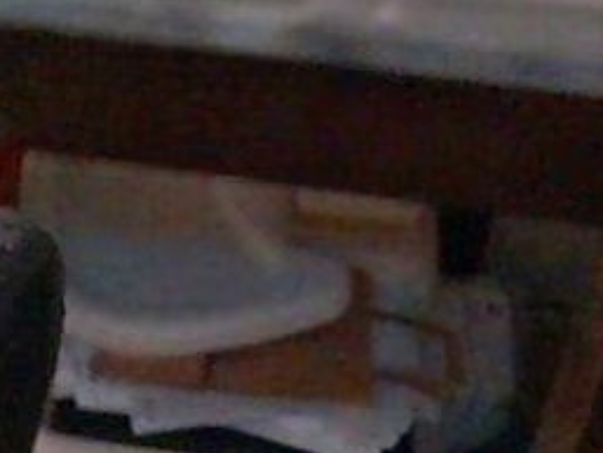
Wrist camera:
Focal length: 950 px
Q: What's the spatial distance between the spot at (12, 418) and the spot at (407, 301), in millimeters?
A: 821
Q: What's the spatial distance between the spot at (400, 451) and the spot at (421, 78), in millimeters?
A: 532
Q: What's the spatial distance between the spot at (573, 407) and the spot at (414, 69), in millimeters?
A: 221
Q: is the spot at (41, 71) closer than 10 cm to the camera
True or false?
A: False.
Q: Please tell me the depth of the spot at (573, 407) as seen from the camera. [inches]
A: 19.0
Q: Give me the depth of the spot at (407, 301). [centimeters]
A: 89.4
